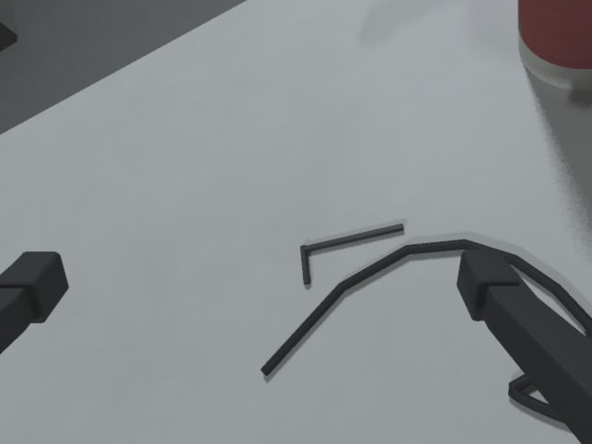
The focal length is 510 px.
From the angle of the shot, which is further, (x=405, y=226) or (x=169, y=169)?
(x=169, y=169)

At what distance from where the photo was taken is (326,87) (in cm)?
27.3

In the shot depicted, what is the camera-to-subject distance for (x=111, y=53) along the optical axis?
1792 millimetres

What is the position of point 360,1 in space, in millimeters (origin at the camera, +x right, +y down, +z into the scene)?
(36, -124, 286)

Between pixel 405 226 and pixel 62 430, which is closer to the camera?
pixel 405 226

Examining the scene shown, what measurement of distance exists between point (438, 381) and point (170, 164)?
0.189 metres

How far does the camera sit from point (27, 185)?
34.0 cm

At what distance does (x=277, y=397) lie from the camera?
22.2cm

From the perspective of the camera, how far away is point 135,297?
0.272 m

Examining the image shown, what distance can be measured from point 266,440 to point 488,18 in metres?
0.225

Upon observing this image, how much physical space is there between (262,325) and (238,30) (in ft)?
0.606

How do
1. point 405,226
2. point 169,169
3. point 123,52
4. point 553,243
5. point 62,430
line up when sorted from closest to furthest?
point 553,243
point 405,226
point 62,430
point 169,169
point 123,52

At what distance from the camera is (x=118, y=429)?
24.8cm

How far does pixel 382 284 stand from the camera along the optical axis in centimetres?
22.2

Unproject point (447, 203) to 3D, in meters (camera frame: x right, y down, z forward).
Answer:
(0.068, -0.008, 0.224)

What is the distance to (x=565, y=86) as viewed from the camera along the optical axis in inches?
8.67

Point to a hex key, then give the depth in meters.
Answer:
(341, 241), 0.234 meters
